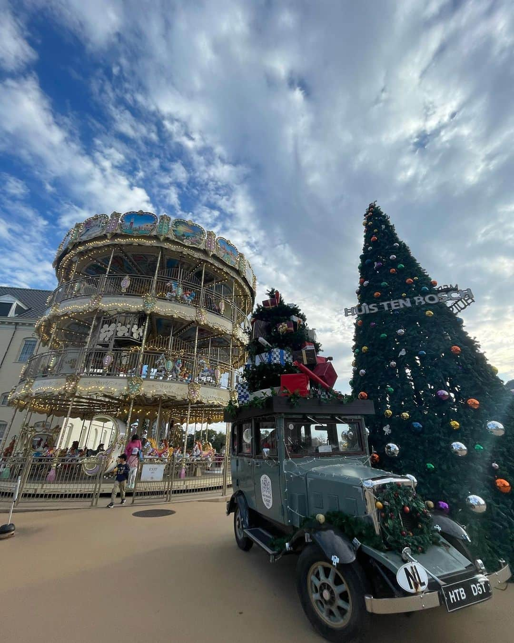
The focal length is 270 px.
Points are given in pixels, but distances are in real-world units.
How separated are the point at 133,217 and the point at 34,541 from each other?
16.1m

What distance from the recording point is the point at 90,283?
1922 cm

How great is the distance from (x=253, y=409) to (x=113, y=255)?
54.3 feet

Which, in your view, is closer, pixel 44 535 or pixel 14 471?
pixel 44 535

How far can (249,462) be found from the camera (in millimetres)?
5090

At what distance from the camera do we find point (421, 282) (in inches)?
254

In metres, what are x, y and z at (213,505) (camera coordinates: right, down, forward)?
(-1.44, 6.14, 9.07)

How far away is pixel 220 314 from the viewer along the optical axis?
706 inches

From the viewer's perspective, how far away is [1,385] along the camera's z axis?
22.8 m

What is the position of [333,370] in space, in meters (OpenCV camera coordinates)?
(1.49, 0.96, 5.26)

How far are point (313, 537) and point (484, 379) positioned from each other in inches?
174

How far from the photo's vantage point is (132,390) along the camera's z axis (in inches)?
520

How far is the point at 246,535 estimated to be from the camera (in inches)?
196

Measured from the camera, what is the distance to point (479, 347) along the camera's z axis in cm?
545

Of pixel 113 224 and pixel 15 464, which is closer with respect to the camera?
pixel 15 464

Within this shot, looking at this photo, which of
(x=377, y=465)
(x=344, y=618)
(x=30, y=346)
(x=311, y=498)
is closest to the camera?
(x=344, y=618)

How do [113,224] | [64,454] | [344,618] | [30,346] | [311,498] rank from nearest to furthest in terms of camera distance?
[344,618] → [311,498] → [64,454] → [113,224] → [30,346]

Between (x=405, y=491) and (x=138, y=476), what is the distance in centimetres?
1073

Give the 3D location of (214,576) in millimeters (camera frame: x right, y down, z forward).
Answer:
(-625, 3783, 4023)

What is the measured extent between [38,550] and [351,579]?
5.82m

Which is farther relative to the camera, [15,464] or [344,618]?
[15,464]

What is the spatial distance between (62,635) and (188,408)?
11.4 m

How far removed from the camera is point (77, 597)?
11.3 ft
